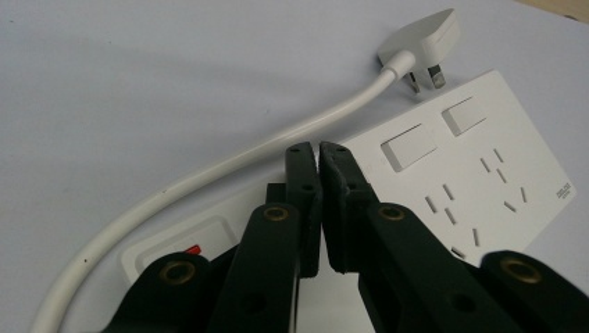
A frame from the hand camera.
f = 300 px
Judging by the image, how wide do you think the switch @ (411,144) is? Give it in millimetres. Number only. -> 13
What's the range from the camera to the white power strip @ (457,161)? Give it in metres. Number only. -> 0.142
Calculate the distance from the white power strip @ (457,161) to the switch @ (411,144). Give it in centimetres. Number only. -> 2.7
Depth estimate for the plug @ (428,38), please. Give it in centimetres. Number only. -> 14.7
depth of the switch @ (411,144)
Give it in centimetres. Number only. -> 13.5
